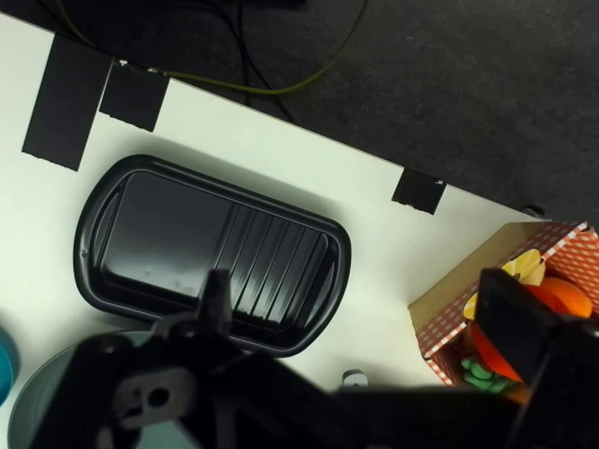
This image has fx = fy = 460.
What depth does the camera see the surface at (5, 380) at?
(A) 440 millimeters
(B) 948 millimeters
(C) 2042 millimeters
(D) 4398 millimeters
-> A
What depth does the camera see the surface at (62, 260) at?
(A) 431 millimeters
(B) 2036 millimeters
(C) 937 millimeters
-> A
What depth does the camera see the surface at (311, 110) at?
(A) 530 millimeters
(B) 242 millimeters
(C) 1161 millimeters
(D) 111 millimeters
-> C
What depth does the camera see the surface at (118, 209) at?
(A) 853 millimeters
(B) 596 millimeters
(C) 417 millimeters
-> C
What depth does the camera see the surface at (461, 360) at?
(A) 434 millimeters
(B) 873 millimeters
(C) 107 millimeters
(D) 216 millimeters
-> A
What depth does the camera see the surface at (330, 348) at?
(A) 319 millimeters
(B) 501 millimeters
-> B
